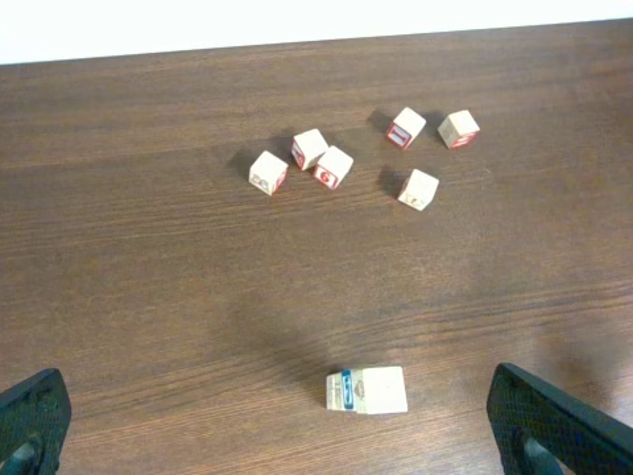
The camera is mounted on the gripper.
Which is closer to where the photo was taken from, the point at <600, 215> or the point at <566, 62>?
the point at <600, 215>

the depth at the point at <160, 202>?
approx. 17.8 in

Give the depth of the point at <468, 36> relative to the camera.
approx. 25.2 in

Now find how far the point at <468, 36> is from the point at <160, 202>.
approx. 19.8 in

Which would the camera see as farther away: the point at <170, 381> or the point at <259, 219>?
the point at <259, 219>

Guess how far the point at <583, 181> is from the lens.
approx. 22.6 in

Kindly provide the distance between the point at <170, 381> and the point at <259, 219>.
approx. 7.4 in

